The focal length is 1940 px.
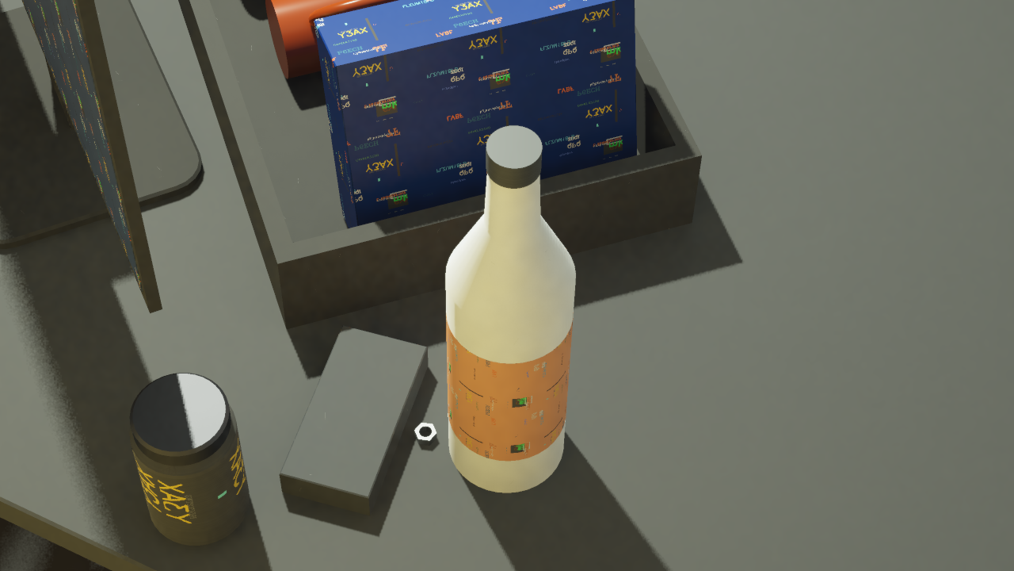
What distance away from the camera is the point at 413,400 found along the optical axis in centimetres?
129.4

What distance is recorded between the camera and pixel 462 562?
48.29 inches

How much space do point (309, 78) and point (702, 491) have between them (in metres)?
0.449

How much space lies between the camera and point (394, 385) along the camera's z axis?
127.6 centimetres

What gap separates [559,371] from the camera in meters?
1.170

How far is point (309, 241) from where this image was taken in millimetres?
1281

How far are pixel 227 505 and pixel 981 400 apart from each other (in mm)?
506

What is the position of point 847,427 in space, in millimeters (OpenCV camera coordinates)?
(226, 94, 1291)

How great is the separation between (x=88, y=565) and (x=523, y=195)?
1.144m

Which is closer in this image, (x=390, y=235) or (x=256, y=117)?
(x=390, y=235)

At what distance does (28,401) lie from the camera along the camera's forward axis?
1.293 m

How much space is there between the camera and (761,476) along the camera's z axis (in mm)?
1267

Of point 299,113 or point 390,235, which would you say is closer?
point 390,235

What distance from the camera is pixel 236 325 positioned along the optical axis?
4.370 ft

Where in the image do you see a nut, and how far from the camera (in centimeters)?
(425, 439), 127.2 centimeters

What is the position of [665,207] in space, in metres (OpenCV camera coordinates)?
(0.112, -0.055, 1.365)

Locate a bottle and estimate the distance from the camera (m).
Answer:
(508, 328), 1.107 m

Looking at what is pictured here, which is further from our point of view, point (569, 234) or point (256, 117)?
point (256, 117)

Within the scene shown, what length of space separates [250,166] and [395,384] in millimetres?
182
